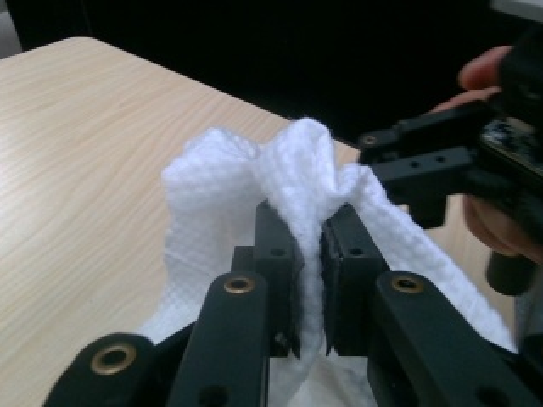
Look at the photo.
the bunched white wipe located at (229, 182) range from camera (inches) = 4.3
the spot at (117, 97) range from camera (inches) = 16.4
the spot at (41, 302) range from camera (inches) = 9.4
